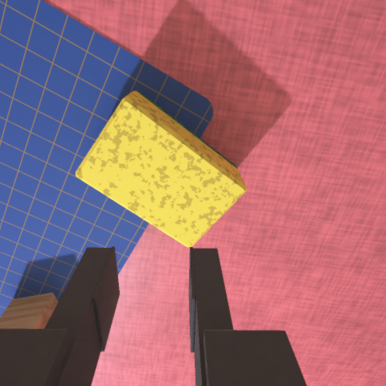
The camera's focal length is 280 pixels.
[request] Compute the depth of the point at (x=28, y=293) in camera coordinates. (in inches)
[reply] Close to 10 in.
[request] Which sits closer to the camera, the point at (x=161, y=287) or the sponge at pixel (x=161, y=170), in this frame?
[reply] Closer: the sponge at pixel (x=161, y=170)
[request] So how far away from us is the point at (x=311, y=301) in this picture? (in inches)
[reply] The depth is 11 in.
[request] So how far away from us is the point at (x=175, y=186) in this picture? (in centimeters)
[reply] The depth is 17 cm.
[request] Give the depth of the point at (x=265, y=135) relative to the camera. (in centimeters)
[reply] Close to 20 cm.
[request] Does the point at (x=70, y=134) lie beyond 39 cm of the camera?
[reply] No.
